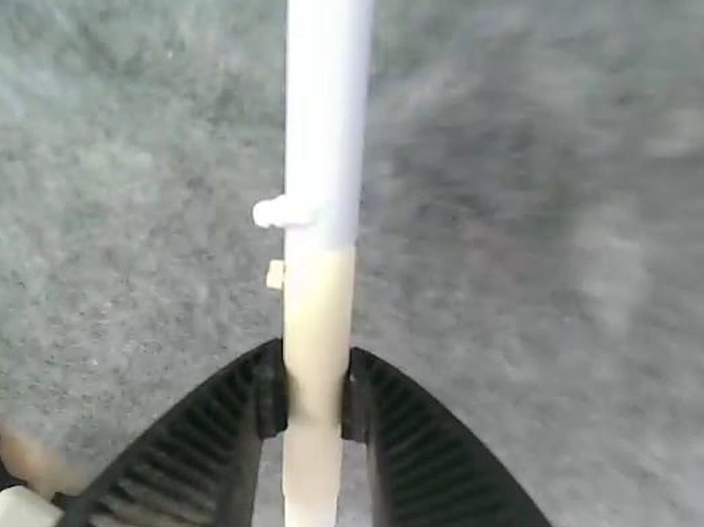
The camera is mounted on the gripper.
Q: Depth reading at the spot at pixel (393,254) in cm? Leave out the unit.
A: 15.3
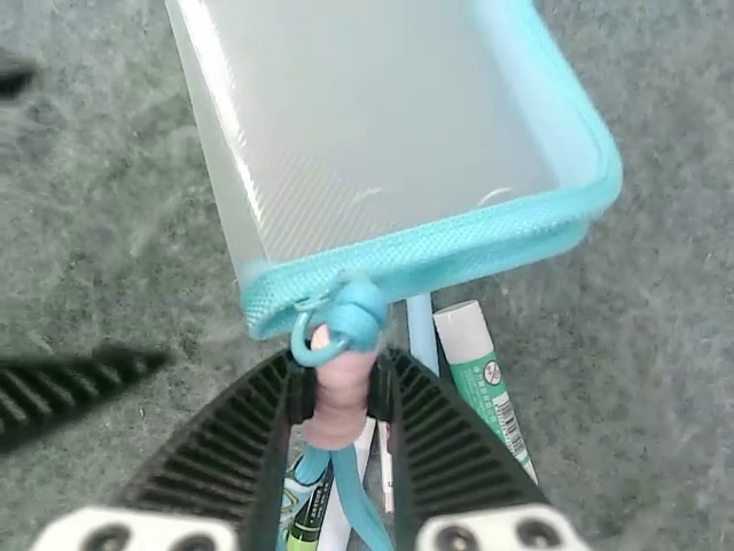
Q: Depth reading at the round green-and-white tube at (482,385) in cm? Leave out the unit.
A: 20.9
